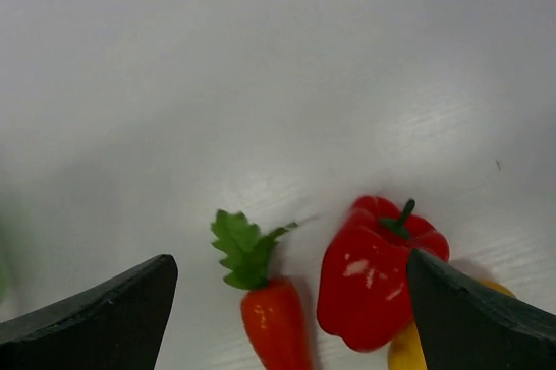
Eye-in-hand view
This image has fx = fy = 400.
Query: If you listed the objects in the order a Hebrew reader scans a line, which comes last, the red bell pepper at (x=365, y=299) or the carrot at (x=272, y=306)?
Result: The carrot.
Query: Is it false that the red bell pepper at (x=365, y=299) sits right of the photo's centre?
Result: No.
